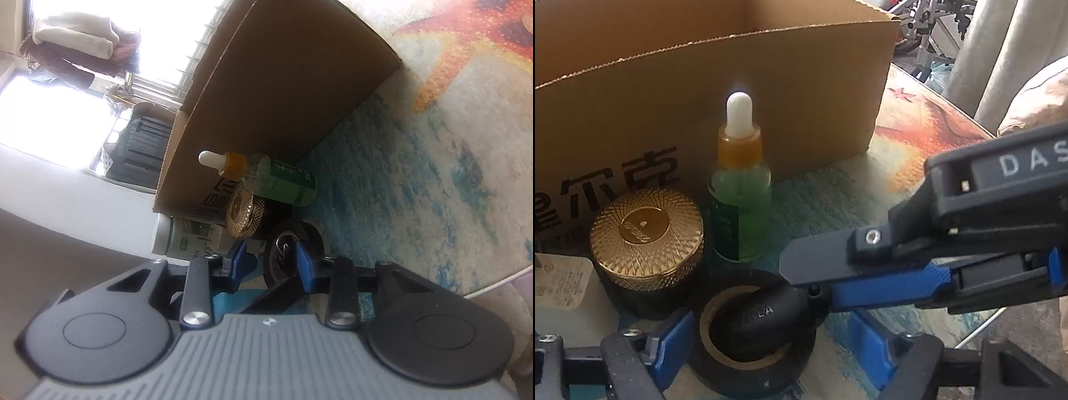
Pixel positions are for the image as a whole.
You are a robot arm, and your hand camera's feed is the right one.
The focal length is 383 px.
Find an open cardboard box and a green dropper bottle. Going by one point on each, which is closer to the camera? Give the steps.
Open cardboard box: pixel (644, 80), depth: about 16.0 cm
Green dropper bottle: pixel (739, 188), depth: about 18.4 cm
Comparison: 16.0 < 18.4
Answer: open cardboard box
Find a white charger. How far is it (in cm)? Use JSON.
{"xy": [561, 296], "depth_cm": 14.6}
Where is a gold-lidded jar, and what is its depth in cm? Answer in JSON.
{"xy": [646, 234], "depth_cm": 17.8}
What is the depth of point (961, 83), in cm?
108.6
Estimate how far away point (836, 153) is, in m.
0.284
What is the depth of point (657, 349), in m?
0.102
